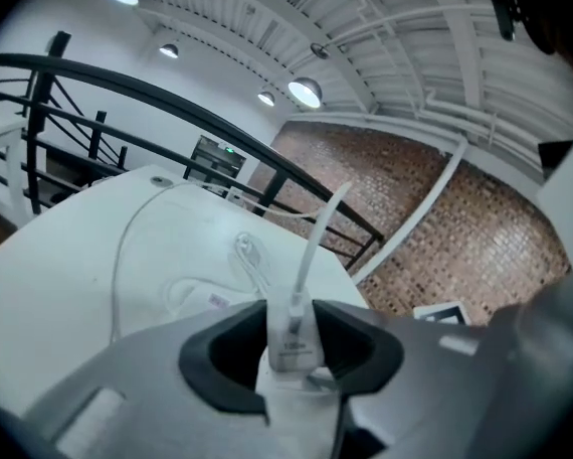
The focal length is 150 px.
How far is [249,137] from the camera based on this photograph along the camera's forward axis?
1.956 ft

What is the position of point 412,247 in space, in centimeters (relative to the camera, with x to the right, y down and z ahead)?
(140.6, 20.2, 140.3)

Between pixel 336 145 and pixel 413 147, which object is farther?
pixel 336 145

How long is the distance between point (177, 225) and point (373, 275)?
1982mm

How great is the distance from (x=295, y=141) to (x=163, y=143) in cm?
401.2

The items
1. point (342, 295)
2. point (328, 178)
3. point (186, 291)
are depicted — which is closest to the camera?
point (186, 291)

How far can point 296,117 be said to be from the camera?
4.133 m

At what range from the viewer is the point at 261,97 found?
3154mm

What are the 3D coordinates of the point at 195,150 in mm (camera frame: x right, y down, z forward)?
(-3009, -2621, 4177)

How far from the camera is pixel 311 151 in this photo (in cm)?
323.1

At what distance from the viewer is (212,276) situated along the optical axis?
0.228 metres

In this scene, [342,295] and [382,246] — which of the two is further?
[382,246]

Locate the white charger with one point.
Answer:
(296, 336)

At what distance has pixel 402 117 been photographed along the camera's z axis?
1794 millimetres

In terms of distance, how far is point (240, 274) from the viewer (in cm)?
27.0

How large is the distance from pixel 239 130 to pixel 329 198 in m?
0.688

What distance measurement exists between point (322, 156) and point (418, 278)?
8.884 ft

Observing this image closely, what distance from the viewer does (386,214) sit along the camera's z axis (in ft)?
5.703
